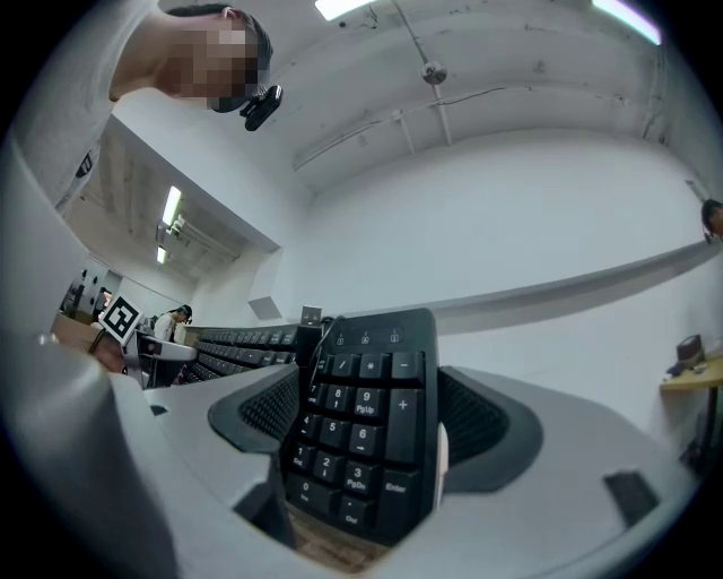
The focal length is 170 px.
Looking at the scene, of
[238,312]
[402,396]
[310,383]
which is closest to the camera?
[402,396]

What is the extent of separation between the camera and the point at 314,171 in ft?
5.28

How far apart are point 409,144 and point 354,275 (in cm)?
130.5

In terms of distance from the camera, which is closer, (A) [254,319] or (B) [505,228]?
(B) [505,228]

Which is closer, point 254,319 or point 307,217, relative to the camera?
point 254,319

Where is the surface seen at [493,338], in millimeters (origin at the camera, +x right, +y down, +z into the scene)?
(634, 259, 717)

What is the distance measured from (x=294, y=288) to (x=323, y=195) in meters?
1.16

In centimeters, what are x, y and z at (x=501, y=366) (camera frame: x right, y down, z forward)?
(64.6, 38.4, 64.5)

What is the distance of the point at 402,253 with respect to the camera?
3.213ft

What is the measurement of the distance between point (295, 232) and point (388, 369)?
1.76 meters

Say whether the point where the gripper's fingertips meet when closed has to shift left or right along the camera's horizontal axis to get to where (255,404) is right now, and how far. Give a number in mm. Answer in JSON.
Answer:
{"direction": "left", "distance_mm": 37}

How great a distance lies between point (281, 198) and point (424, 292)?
1582 millimetres

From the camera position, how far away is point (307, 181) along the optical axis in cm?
172.0

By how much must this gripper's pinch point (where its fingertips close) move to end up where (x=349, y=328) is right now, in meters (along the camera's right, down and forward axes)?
(-0.004, -0.026, 0.003)

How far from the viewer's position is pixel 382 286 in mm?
958

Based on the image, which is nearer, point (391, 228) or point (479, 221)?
point (479, 221)

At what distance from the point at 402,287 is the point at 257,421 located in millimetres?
876

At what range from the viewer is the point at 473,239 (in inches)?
31.45

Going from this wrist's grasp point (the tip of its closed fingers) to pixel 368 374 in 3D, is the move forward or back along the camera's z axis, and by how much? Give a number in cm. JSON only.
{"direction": "back", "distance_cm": 1.9}

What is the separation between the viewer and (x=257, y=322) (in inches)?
59.12

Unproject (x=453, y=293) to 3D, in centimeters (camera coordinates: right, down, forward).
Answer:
(41.3, 3.1, 75.4)

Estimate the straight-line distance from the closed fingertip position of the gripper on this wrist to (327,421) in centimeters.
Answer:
3.8

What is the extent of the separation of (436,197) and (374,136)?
88.7 centimetres

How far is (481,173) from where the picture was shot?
36.34 inches

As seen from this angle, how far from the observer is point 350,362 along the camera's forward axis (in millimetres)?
96

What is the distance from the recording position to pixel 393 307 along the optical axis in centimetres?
87.6

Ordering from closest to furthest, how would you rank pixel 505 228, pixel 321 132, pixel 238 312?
pixel 505 228
pixel 321 132
pixel 238 312
